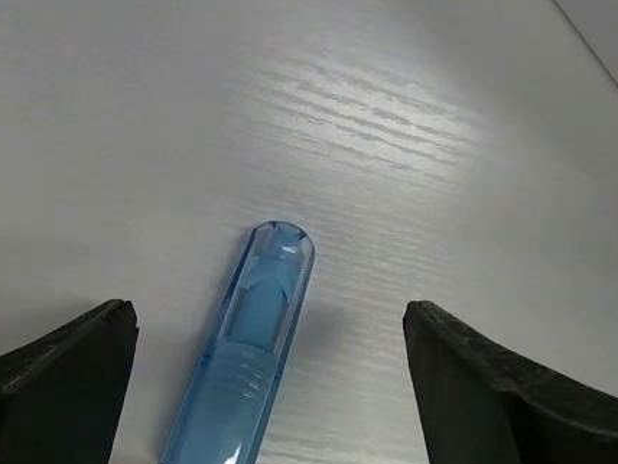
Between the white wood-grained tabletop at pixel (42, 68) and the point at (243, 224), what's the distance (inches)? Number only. 3
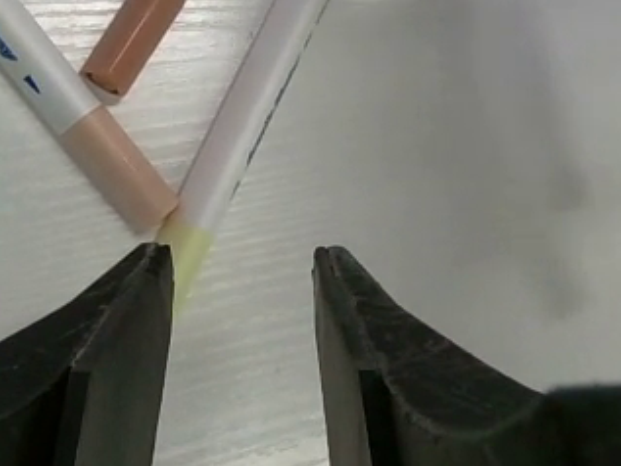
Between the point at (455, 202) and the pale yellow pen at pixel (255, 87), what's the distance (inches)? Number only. 3
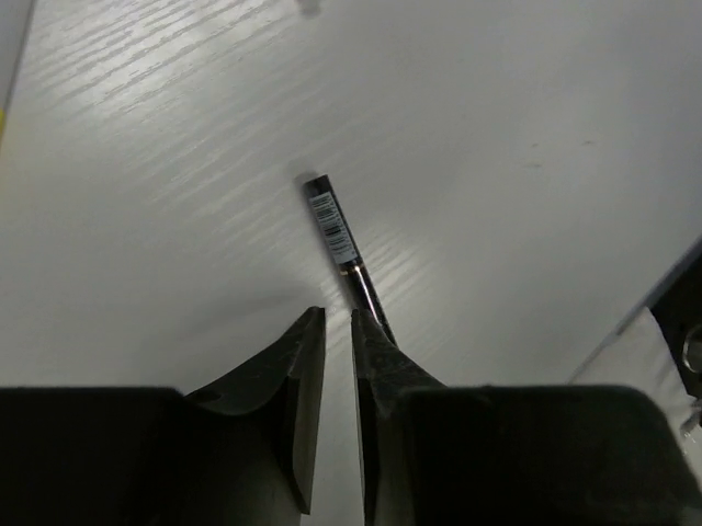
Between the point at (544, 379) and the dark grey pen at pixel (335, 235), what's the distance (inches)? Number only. 5
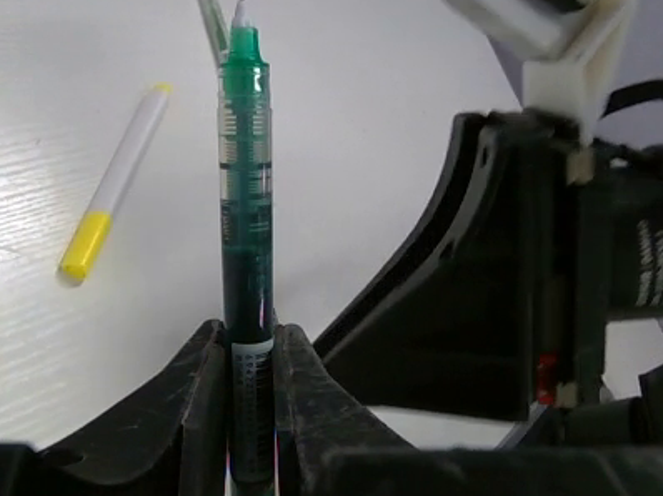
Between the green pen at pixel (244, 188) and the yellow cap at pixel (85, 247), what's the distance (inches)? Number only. 7
